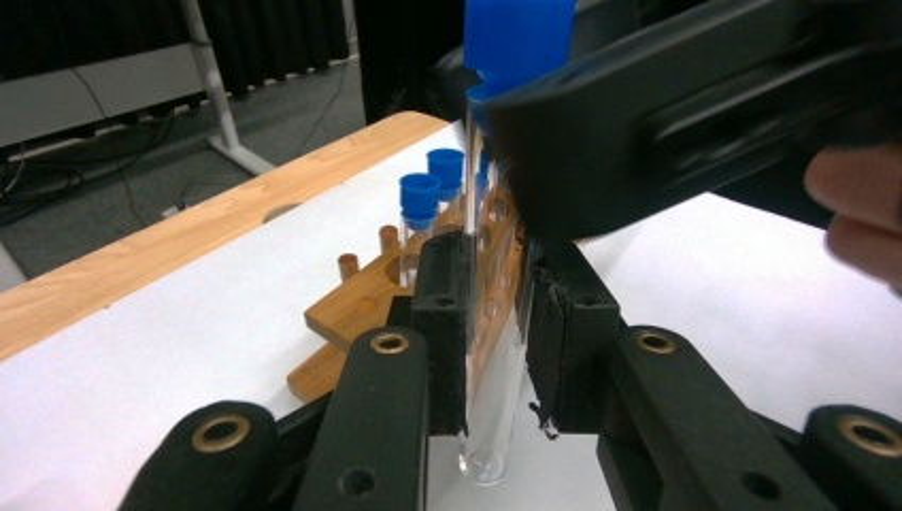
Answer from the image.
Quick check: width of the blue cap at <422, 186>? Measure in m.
around 0.014 metres
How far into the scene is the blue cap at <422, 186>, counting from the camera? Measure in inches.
around 7.3 inches
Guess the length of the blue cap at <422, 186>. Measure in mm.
around 23 millimetres
